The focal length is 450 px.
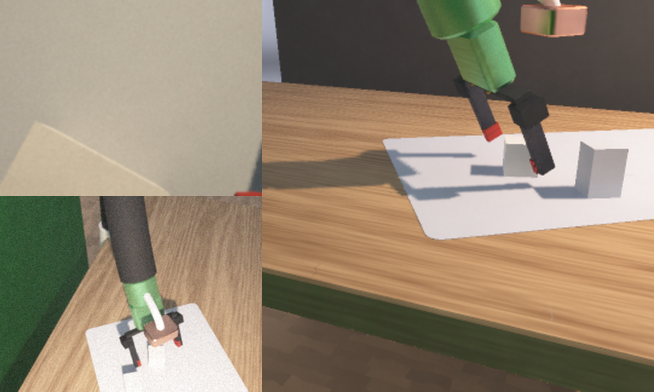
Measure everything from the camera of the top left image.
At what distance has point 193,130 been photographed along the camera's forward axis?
133 mm

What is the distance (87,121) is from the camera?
13.2 cm

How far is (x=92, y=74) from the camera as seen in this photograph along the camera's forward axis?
0.134 meters

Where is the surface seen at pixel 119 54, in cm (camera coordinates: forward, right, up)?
(13.5, -0.4, 1.3)

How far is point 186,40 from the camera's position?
0.136 meters

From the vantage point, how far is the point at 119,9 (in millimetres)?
137

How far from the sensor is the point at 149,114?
13.3cm

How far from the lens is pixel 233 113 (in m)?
0.134

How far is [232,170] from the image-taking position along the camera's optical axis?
0.432 feet

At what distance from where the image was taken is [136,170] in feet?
0.429
